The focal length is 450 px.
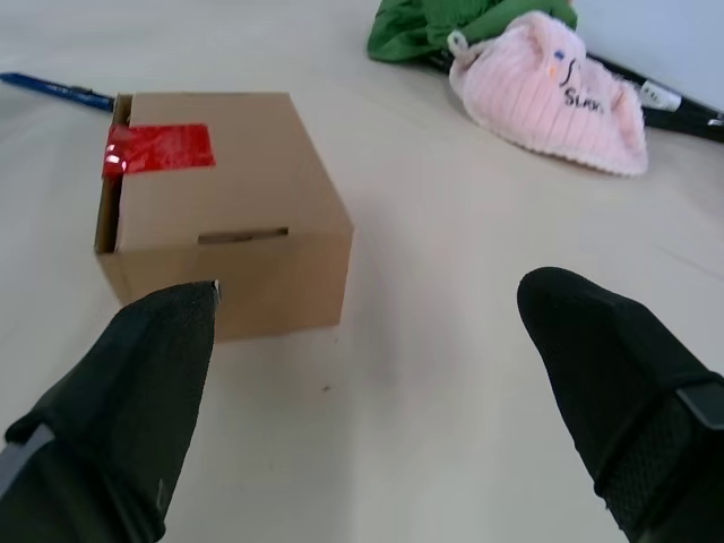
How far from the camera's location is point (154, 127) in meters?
0.223

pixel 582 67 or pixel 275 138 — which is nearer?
pixel 275 138

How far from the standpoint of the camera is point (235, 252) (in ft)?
0.558

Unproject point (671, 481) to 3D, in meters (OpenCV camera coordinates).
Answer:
(0.043, 0.030, 0.060)

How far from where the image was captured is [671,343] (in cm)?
6.6

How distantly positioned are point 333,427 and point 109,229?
0.121m

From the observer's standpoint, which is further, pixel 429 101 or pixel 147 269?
pixel 429 101

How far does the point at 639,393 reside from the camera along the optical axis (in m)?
0.063

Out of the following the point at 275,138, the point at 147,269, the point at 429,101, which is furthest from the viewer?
the point at 429,101

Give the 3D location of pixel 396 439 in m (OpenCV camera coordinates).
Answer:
(0.018, 0.077, 0.191)

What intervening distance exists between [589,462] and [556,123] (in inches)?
15.80

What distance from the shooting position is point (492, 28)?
0.462 metres

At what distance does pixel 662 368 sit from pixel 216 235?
0.472 feet

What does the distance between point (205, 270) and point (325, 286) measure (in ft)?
0.174

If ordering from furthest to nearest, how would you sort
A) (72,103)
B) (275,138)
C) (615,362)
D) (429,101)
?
(429,101) → (72,103) → (275,138) → (615,362)

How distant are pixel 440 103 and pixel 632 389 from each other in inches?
18.05

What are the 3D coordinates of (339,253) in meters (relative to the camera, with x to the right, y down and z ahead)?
(-0.006, -0.003, 0.187)

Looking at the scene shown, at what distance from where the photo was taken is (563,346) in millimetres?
83

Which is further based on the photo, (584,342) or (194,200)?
(194,200)

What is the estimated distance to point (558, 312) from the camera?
3.33 inches

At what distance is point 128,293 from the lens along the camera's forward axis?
17.1 cm

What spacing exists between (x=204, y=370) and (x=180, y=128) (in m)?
0.170

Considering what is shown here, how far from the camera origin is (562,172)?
40.9 centimetres
